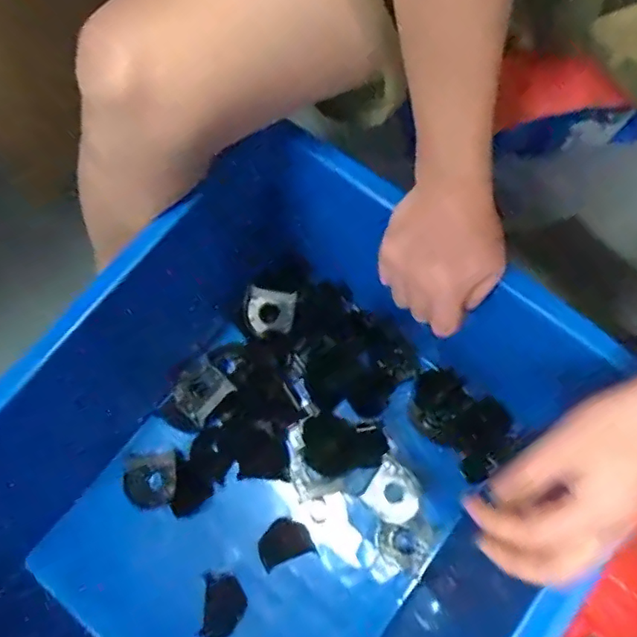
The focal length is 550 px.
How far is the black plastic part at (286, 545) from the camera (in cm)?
64.8
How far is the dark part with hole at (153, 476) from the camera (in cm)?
65.6
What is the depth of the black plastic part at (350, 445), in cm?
66.9
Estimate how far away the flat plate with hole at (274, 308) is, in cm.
68.8
